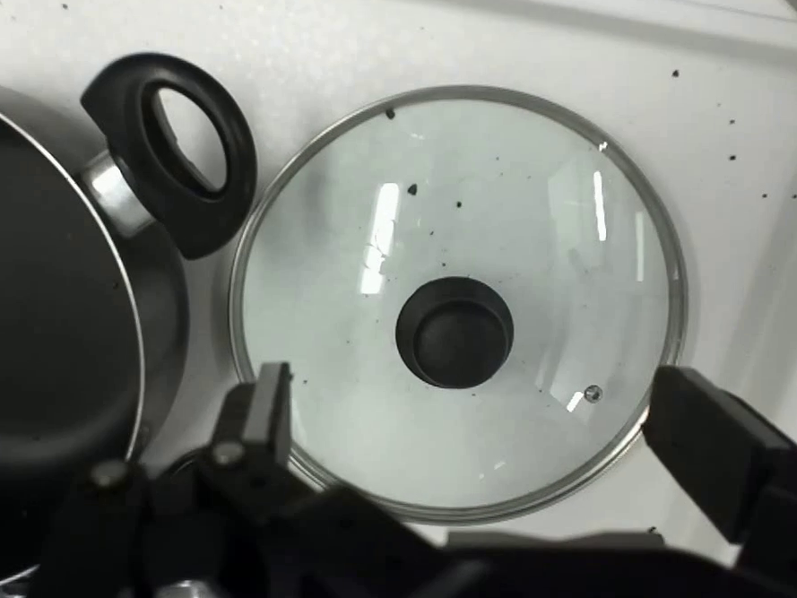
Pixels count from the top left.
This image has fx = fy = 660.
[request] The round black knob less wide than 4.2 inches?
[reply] Yes.
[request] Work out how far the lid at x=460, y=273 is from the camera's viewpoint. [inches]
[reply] 14.5 inches.
